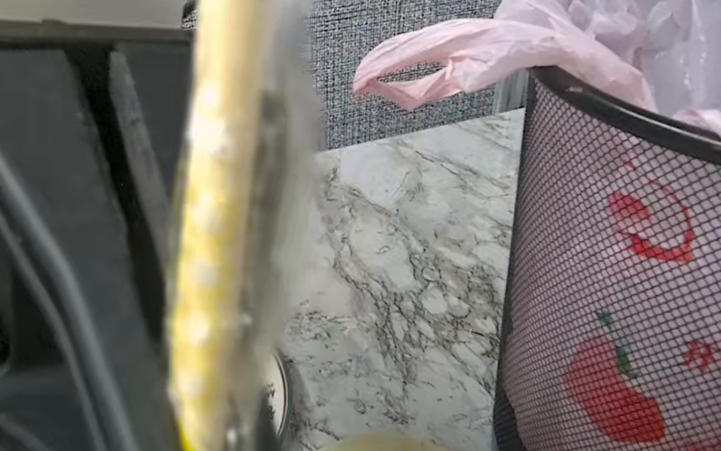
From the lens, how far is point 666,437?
0.31 meters

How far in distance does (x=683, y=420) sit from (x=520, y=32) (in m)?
0.18

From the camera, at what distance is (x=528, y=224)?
0.35m

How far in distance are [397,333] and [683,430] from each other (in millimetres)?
263

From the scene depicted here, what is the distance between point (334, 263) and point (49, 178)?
548 millimetres

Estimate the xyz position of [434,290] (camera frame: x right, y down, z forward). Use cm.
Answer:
(6.3, 5.5, 59.6)

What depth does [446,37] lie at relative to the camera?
279 millimetres

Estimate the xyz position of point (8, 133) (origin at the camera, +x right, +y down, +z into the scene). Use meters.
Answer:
(-0.049, -0.012, 0.076)

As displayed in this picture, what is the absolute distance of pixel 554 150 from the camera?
303 millimetres

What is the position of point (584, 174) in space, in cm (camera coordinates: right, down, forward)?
(9.5, -2.2, 28.5)

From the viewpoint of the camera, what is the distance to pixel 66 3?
0.337 ft

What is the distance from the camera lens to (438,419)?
475mm

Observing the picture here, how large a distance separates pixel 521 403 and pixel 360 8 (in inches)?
21.91

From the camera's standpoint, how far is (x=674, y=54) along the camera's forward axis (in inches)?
14.54

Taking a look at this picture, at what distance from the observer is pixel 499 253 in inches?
25.59

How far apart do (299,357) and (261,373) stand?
464 mm

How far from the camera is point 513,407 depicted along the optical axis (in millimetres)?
409
